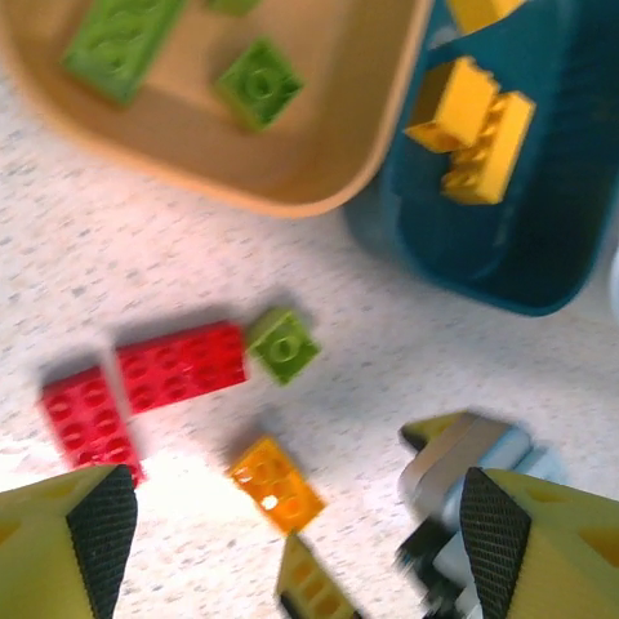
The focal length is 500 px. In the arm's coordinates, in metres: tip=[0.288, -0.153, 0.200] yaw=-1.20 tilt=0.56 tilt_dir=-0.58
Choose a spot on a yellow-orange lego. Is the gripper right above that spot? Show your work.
Yellow-orange lego: pixel (267, 473)
Going straight down, the gripper lands at: (134, 324)
Error right in the picture ≈ 0.066 m
Error up in the picture ≈ -0.088 m
Picture right, in the arm's axes = (cos(yaw), sin(yaw)) = (cos(-1.20), sin(-1.20)) = (0.362, -0.932)
Picture up, in the arm's axes = (-sin(yaw), cos(yaw)) = (0.932, 0.362)
Move = error right × picture right + error up × picture up = 0.066 × (0.362, -0.932) + (-0.088) × (0.932, 0.362) = (-0.058, -0.093) m
Goal = tip + move = (0.288, -0.153) + (-0.058, -0.093) = (0.230, -0.246) m
Distance to move = √((-0.058)² + (-0.093)²) = 0.110 m
Lined up (within 0.02 m)? 0.110 ≥ 0.02, so no
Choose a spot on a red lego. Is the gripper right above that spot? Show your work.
Red lego: pixel (181, 366)
Going straight down, the gripper lands at: (134, 324)
Error right in the picture ≈ 0.019 m
Error up in the picture ≈ -0.020 m
Picture right, in the arm's axes = (cos(yaw), sin(yaw)) = (cos(-1.20), sin(-1.20)) = (0.362, -0.932)
Picture up, in the arm's axes = (-sin(yaw), cos(yaw)) = (0.932, 0.362)
Move = error right × picture right + error up × picture up = 0.019 × (0.362, -0.932) + (-0.020) × (0.932, 0.362) = (-0.012, -0.025) m
Goal = tip + move = (0.288, -0.153) + (-0.012, -0.025) = (0.276, -0.178) m
Distance to move = √((-0.012)² + (-0.025)²) = 0.028 m
Lined up (within 0.02 m)? 0.028 ≥ 0.02, so no
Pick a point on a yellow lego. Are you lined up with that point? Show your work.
Yellow lego: pixel (459, 90)
Going straight down, the gripper lands at: (134, 324)
Error right in the picture ≈ 0.175 m
Error up in the picture ≈ 0.125 m
Picture right, in the arm's axes = (cos(yaw), sin(yaw)) = (cos(-1.20), sin(-1.20)) = (0.362, -0.932)
Picture up, in the arm's axes = (-sin(yaw), cos(yaw)) = (0.932, 0.362)
Move = error right × picture right + error up × picture up = 0.175 × (0.362, -0.932) + 0.125 × (0.932, 0.362) = (0.180, -0.118) m
Goal = tip + move = (0.288, -0.153) + (0.180, -0.118) = (0.468, -0.271) m
Distance to move = √(0.180² + (-0.118)²) = 0.215 m
Lined up (within 0.02 m)? 0.215 ≥ 0.02, so no
